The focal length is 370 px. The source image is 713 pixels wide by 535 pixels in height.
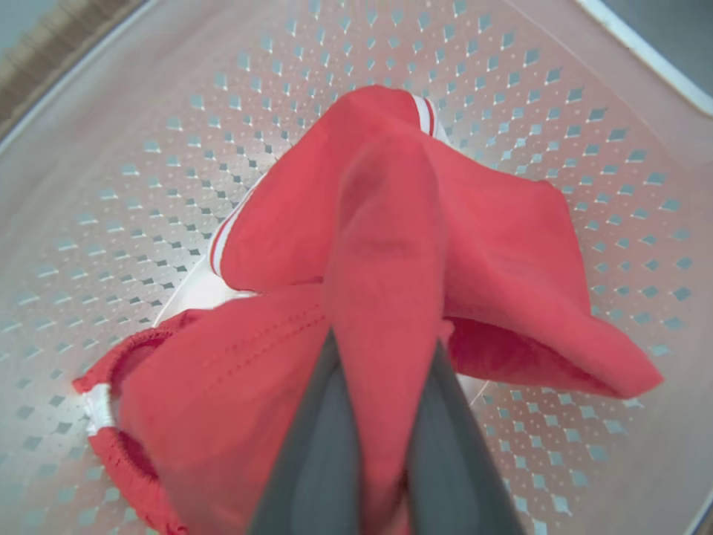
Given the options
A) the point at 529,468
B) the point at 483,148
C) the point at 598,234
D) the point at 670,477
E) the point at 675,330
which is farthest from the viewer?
the point at 483,148

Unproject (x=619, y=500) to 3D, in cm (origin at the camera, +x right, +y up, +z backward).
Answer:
(8.6, -7.7, -10.9)

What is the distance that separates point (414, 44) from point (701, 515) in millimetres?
215

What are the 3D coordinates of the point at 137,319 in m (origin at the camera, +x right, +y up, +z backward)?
(-0.123, -0.029, -0.214)

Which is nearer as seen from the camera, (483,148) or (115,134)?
(115,134)

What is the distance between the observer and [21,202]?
0.422 feet

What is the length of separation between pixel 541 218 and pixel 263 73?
0.155m

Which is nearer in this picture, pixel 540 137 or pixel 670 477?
pixel 670 477

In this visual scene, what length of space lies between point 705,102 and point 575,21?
0.054 meters

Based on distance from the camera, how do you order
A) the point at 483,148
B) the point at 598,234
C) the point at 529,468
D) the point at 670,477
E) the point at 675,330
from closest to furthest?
the point at 670,477 < the point at 675,330 < the point at 529,468 < the point at 598,234 < the point at 483,148

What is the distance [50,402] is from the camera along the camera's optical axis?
166 mm

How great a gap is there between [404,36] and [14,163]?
167 mm

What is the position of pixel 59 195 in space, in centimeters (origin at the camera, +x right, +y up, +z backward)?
(-10.9, 2.7, -13.8)

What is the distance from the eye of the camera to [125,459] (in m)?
0.162

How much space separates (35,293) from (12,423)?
0.170 ft

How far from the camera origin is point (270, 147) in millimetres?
210

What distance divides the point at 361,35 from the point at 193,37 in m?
0.081

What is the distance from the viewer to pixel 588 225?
17.7 centimetres

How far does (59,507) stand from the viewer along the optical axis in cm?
14.6

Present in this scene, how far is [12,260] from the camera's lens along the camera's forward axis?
13.9 cm

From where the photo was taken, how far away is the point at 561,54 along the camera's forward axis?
138mm

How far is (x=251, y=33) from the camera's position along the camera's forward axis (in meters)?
0.147

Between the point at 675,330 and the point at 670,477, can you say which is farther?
the point at 675,330
